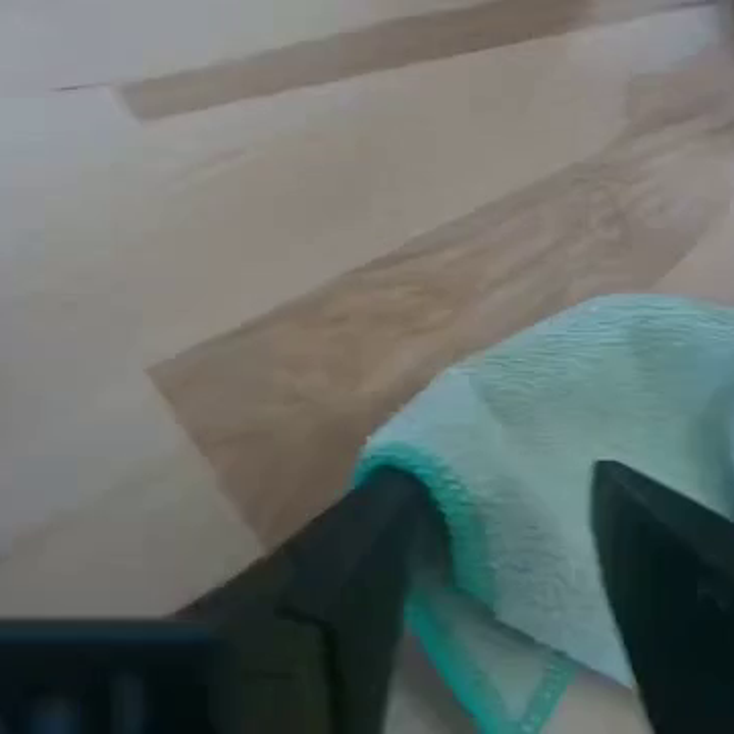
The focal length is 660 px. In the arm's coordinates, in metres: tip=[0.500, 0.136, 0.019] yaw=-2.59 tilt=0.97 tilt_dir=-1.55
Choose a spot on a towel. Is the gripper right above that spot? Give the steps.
Towel: at (710, 394)
Spot straight below the gripper: (469, 494)
Offset right in the picture ≈ 0.075 m
Offset up in the picture ≈ 0.036 m
Picture right, in the arm's axes = (cos(yaw), sin(yaw)) = (cos(-2.59), sin(-2.59)) = (-0.852, -0.524)
Picture up, in the arm's axes = (-sin(yaw), cos(yaw)) = (0.524, -0.852)
Move = offset right × picture right + offset up × picture up = 0.075 × (-0.852, -0.524) + 0.036 × (0.524, -0.852) = (-0.045, -0.070) m
Goal = tip + move = (0.500, 0.136) + (-0.045, -0.070) = (0.455, 0.066) m
Length of the move = √((-0.045)² + (-0.070)²) = 0.083 m
Lined up (within 0.02 m)? 0.083 ≥ 0.02, so no
